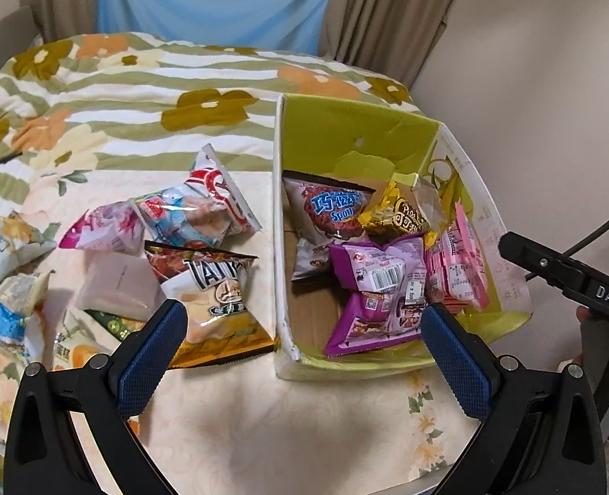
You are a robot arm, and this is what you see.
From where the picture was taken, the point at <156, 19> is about 93 centimetres away.
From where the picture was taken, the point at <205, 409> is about 23 centimetres away.
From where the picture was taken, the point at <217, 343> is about 22 centimetres away.
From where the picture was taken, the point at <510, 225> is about 75 centimetres away.
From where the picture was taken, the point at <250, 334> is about 25 centimetres away.
